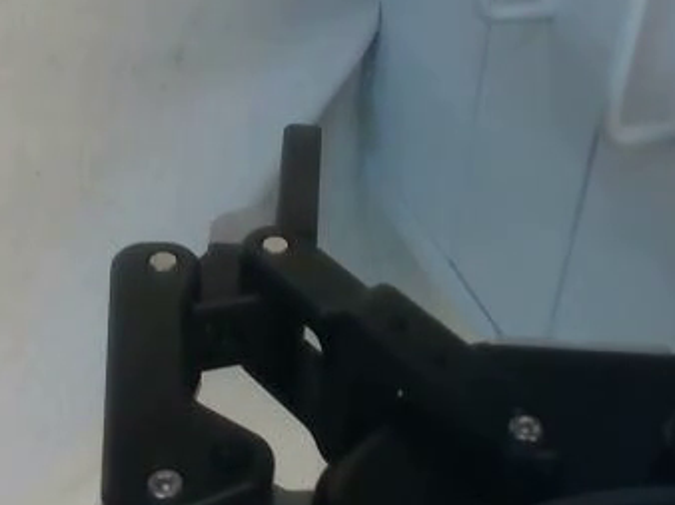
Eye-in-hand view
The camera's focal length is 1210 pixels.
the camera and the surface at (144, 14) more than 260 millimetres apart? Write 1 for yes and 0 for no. 1
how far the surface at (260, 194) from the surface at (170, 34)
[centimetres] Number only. 8.4
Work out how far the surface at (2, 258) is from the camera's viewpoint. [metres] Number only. 0.527
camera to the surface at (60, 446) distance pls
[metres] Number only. 0.589
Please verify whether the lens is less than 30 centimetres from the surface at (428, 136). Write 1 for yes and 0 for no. 0
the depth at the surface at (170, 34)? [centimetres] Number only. 49.5
